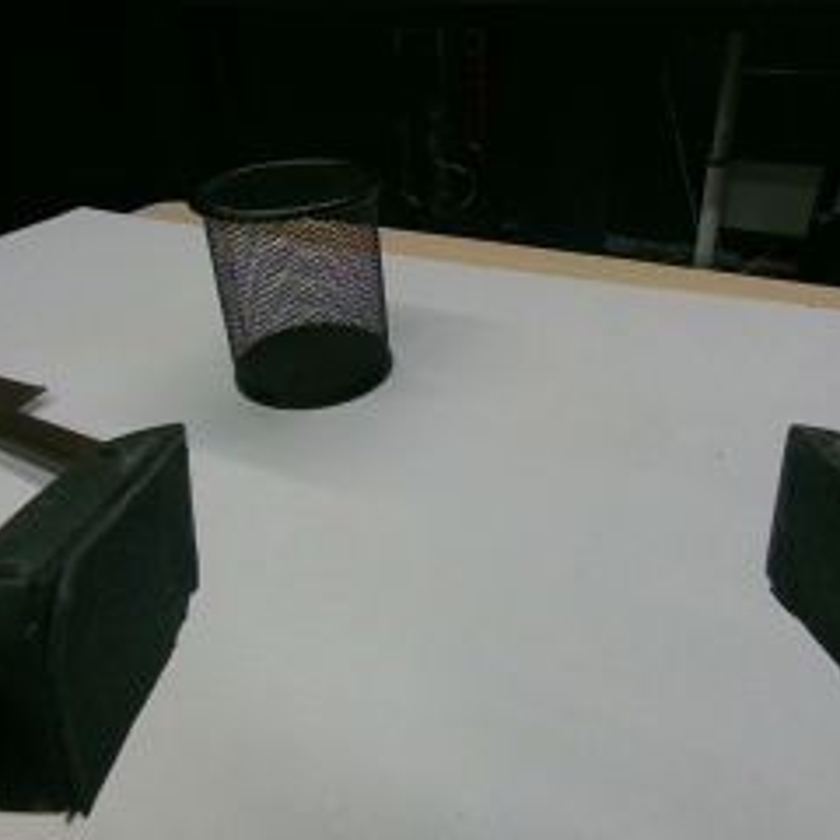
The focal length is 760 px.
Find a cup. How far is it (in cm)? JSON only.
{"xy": [288, 211], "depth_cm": 31.4}
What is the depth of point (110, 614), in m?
0.074
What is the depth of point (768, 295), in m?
0.493
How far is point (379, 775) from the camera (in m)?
0.207
